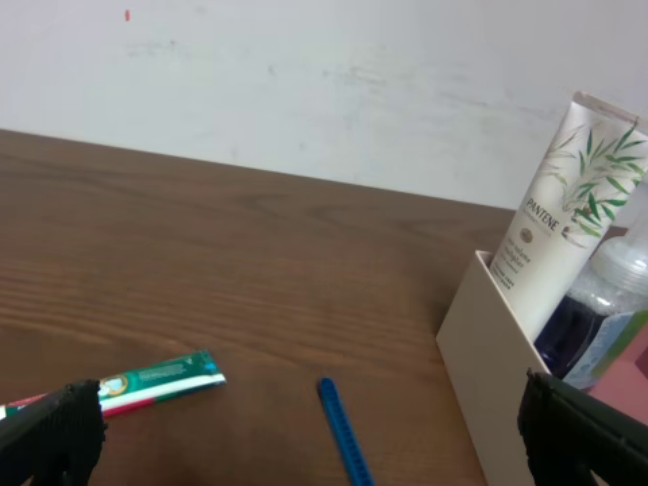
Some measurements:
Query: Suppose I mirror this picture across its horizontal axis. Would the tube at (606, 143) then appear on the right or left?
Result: Right.
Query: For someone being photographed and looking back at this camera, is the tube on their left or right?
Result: Left.
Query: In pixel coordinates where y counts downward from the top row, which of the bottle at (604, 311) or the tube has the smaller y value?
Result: The tube.
